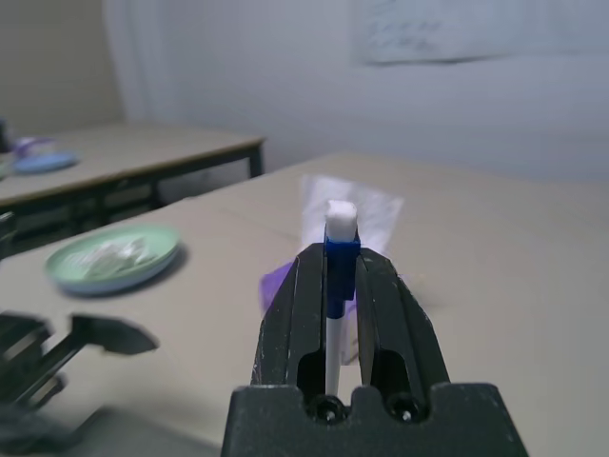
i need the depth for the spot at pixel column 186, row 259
0.598 m

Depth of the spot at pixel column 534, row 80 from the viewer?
1.093 m

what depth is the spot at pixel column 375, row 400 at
0.063 m

